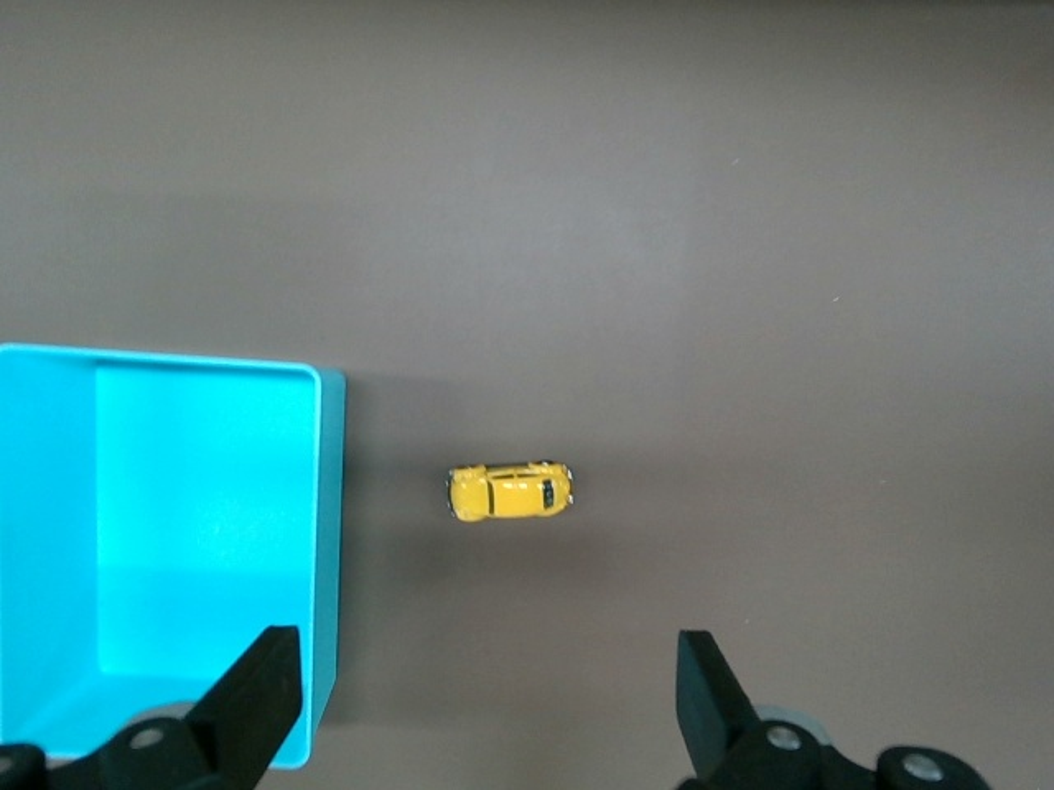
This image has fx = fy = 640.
**Question:** Hey, how wide's the car?
(A) 7 cm
(B) 5 cm
(C) 11 cm
**Answer:** B

**Question:** What's the camera depth reading for the bin?
(A) 52 cm
(B) 89 cm
(C) 30 cm
**Answer:** A

**Question:** How big is the car along its longest side?
(A) 11 cm
(B) 6 cm
**Answer:** A

**Question:** distance camera the car
(A) 54 cm
(B) 93 cm
**Answer:** A

